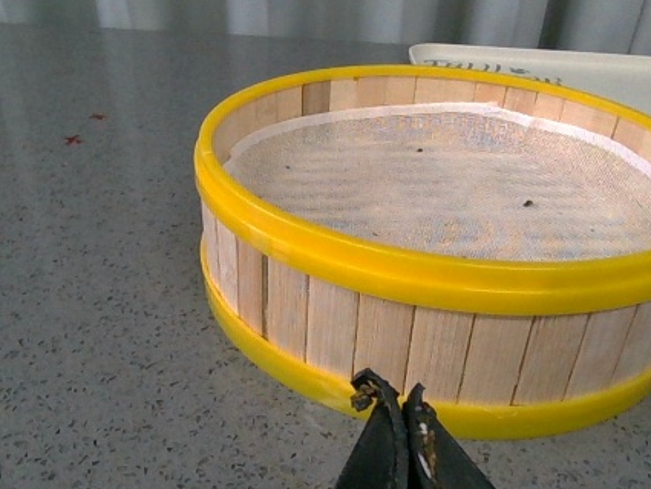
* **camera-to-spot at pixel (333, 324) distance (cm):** 19.4
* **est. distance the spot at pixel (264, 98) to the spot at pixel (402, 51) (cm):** 42.5
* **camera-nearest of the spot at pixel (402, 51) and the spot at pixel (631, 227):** spot at pixel (631, 227)
